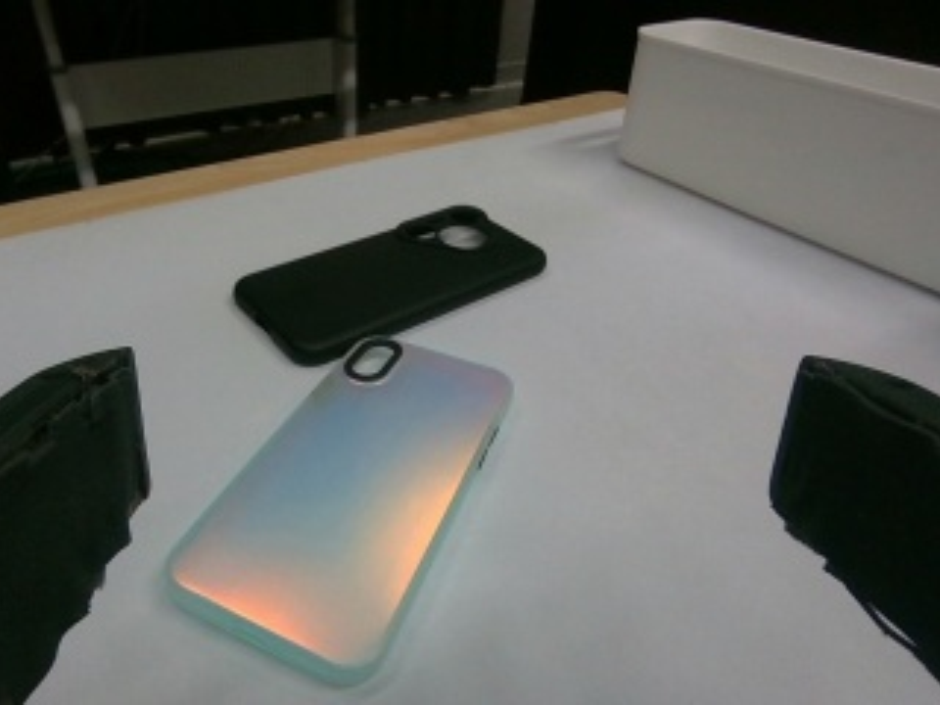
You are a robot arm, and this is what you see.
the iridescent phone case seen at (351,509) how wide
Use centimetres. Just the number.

7.5

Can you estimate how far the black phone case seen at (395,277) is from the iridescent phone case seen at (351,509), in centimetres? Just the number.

14.7

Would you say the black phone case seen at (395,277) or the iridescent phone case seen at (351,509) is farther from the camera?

black phone case

